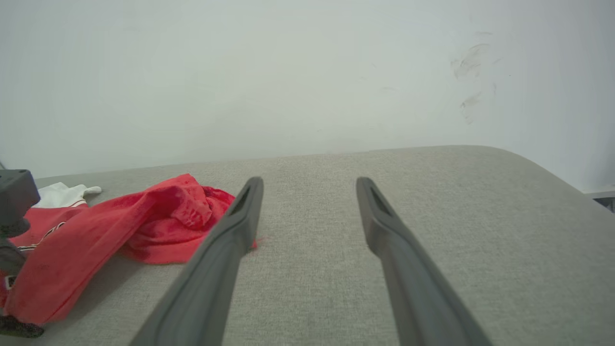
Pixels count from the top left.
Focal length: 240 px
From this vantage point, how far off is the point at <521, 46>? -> 48.7 centimeters.
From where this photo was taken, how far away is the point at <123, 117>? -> 59.9 centimeters.
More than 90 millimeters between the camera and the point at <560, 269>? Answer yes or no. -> Yes.
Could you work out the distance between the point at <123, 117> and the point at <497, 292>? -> 79.3 centimeters.
